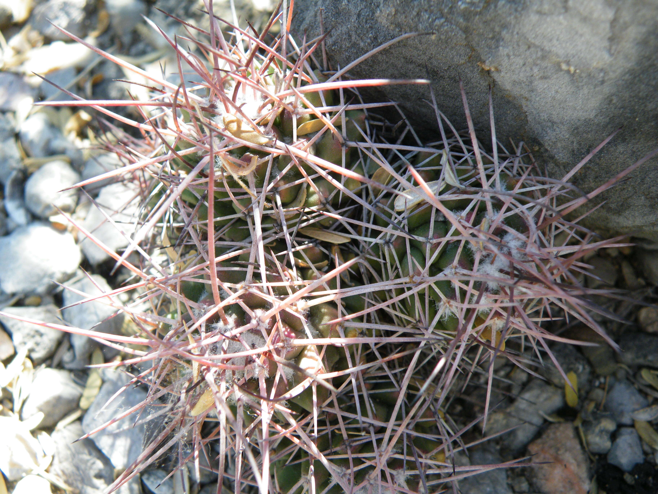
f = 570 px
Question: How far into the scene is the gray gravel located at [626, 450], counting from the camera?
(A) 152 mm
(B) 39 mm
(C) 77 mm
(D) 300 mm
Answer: (A)

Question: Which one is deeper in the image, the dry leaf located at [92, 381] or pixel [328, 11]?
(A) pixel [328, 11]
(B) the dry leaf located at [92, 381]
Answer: (B)

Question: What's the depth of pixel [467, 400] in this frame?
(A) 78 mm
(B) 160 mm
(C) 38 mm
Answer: (B)

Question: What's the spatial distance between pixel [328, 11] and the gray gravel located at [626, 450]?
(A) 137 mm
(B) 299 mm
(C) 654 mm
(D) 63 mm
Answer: (A)

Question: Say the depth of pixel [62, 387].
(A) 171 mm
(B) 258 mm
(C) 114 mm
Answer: (A)

